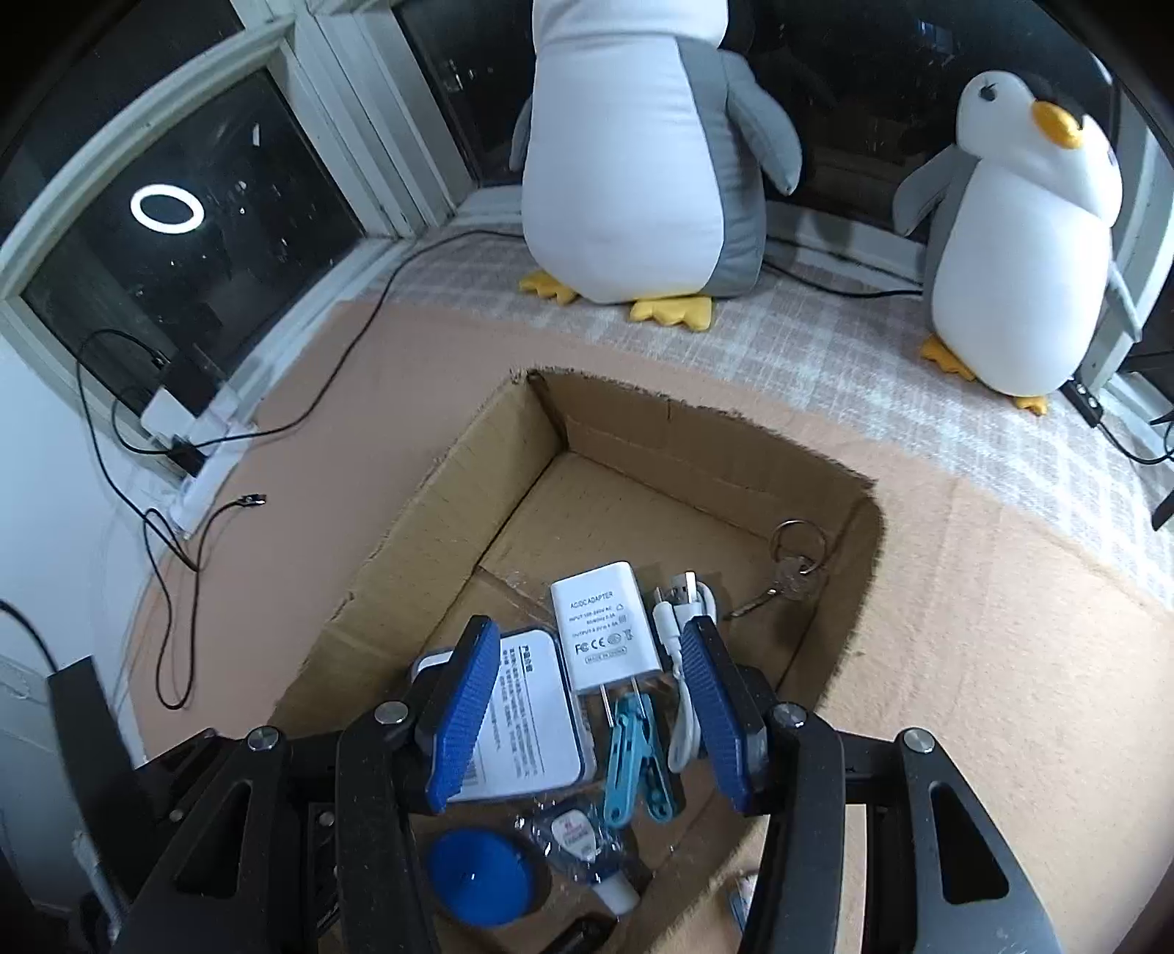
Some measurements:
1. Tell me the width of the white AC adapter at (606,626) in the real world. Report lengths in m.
0.035m
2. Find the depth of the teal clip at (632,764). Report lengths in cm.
14.9cm
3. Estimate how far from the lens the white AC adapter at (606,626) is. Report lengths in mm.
172mm
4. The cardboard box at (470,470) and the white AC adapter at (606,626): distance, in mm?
92mm
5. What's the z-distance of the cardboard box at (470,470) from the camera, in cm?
20.2cm
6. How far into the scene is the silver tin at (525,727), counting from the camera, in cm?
16.0cm
